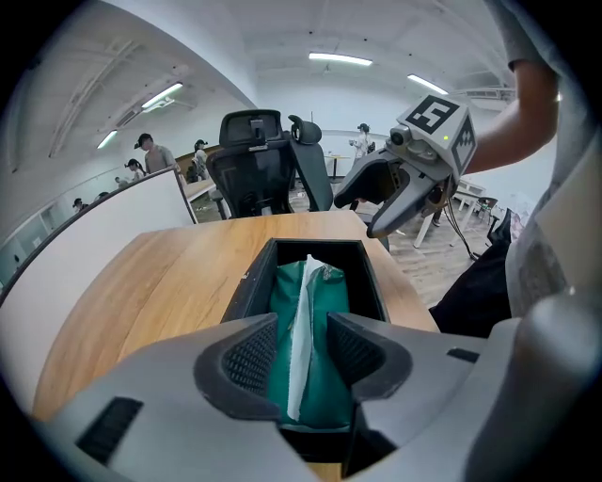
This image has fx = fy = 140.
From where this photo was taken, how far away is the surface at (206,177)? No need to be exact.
Approximately 2947 millimeters
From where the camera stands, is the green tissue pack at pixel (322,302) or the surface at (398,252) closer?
The green tissue pack at pixel (322,302)
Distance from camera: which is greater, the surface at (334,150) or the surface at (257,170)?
The surface at (334,150)
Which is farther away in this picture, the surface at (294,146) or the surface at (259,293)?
The surface at (294,146)
